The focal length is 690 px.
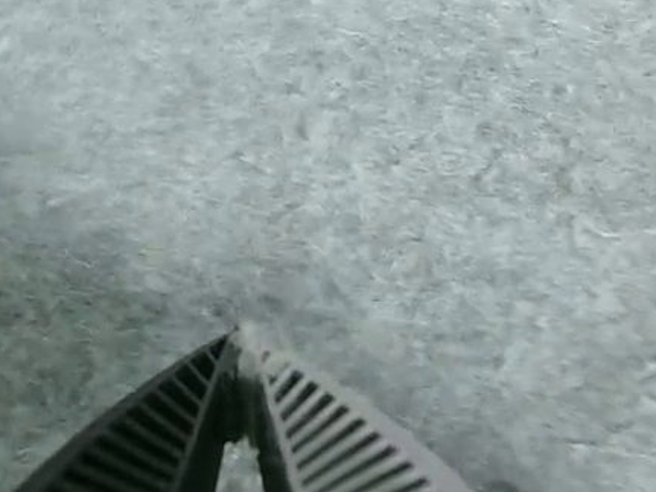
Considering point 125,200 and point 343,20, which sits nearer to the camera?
point 125,200

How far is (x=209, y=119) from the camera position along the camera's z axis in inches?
9.72

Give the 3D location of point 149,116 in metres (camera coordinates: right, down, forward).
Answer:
(-0.065, -0.047, 0.246)

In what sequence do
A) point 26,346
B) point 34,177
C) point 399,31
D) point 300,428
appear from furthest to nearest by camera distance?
1. point 399,31
2. point 34,177
3. point 26,346
4. point 300,428

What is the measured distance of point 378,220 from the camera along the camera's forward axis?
9.12 inches

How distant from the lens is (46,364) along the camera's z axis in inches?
8.03

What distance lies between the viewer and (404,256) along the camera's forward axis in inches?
8.92

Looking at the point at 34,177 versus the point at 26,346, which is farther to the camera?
the point at 34,177

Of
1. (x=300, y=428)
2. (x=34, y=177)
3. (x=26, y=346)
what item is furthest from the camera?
(x=34, y=177)

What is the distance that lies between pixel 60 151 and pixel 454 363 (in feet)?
0.499

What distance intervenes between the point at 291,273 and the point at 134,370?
58 mm

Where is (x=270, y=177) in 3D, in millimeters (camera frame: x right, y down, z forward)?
(-20, -24, 237)

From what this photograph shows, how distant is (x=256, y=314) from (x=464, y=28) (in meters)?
0.142

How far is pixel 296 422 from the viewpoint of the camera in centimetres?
10.3

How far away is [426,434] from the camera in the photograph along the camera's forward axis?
0.202 meters

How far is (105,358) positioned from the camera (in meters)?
0.206

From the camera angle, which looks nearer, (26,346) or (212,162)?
(26,346)

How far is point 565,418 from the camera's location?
0.207m

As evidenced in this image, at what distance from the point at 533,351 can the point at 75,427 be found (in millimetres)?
139

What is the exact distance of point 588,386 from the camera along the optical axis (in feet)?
0.693

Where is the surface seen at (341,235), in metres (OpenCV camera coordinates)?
(0.005, -0.004, 0.228)

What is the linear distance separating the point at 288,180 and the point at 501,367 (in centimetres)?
9.2
